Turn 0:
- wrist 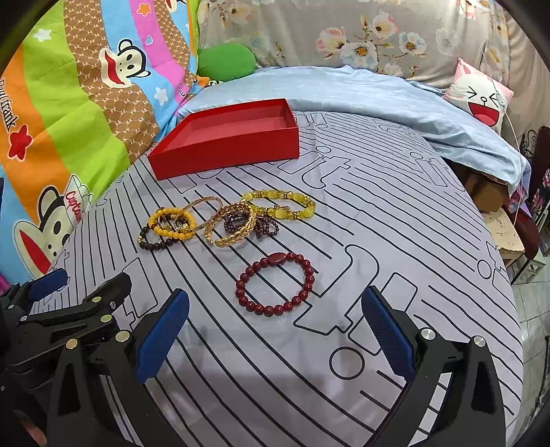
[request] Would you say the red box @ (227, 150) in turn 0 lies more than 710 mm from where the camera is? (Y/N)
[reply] N
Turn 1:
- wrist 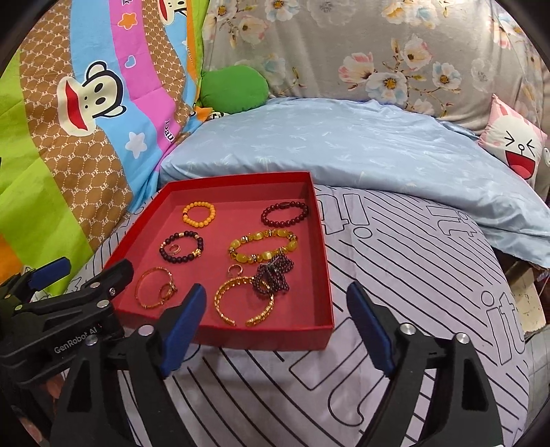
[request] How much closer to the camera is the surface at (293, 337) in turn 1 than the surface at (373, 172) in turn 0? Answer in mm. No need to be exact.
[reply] 135
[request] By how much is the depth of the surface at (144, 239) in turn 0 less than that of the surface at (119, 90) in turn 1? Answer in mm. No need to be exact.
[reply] 96
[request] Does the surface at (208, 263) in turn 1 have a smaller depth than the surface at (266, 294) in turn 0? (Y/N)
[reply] N
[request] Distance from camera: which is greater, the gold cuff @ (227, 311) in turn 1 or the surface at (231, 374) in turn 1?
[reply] gold cuff @ (227, 311) in turn 1
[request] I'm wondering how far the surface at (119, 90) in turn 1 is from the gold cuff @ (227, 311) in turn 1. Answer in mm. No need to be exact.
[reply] 551
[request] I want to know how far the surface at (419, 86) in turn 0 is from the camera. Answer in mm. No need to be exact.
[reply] 787
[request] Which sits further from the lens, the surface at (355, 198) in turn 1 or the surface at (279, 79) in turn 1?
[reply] surface at (279, 79) in turn 1
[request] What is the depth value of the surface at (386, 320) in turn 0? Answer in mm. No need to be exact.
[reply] 80
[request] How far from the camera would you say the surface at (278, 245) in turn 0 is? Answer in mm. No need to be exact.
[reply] 206
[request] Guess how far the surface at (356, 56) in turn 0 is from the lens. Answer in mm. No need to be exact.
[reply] 851
